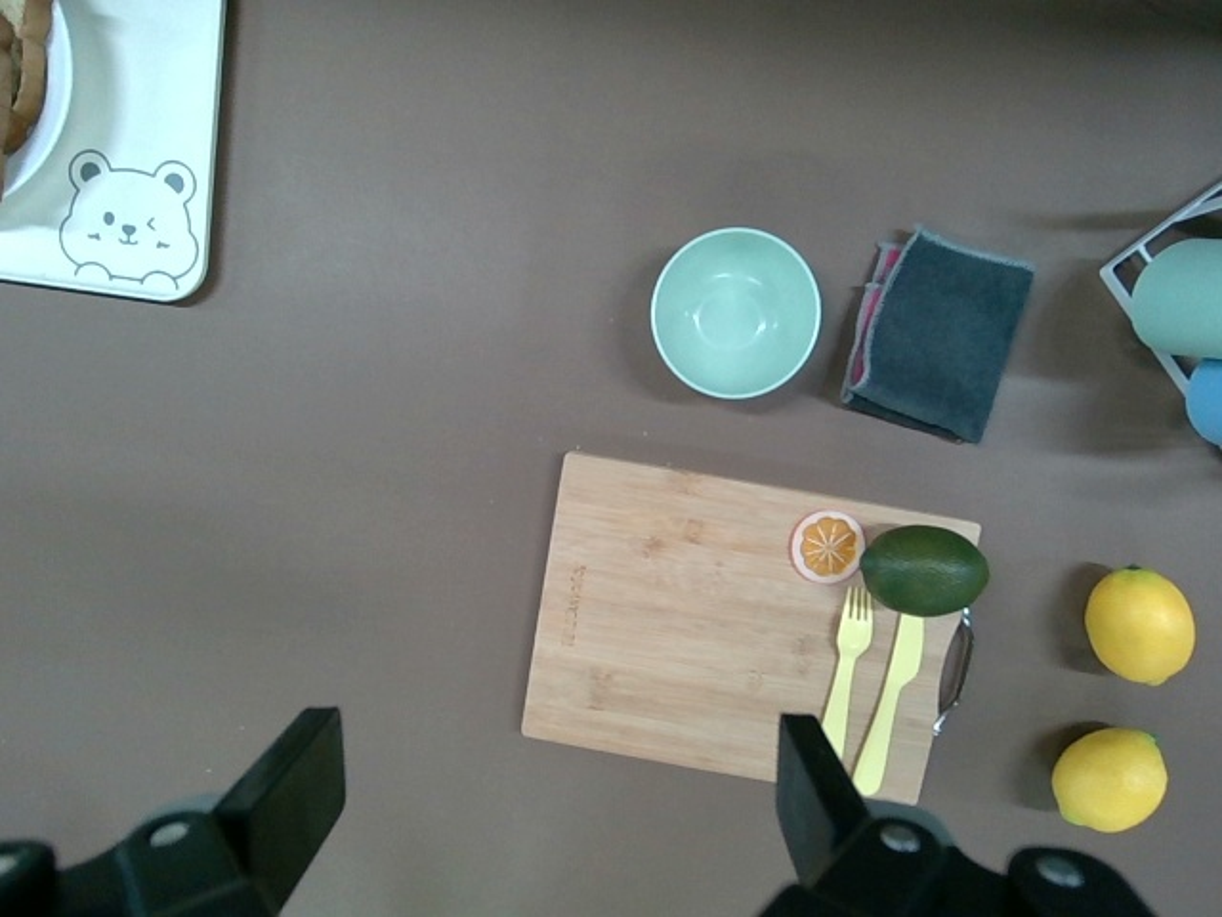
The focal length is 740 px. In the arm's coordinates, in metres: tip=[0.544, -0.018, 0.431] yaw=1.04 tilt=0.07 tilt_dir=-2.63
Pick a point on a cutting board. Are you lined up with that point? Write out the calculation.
Cutting board: at (680, 635)
Spot straight below the gripper: (629, 495)
Error right in the image ~ 0.039 m
Error up in the image ~ -0.113 m
Image right, in the arm's axes = (cos(yaw), sin(yaw)) = (cos(1.04), sin(1.04)) = (0.506, 0.862)
Image up, in the arm's axes = (-sin(yaw), cos(yaw)) = (-0.862, 0.506)
Move = error right * image right + error up * image up = 0.039 * (0.506, 0.862) + (-0.113) * (-0.862, 0.506) = (0.117, -0.024) m
Target = tip + move = (0.544, -0.018) + (0.117, -0.024) = (0.661, -0.042) m
Distance to move = sqrt(0.117**2 + (-0.024)**2) = 0.119 m
Lined up (within 0.02 m)? 0.119 >= 0.02, so no
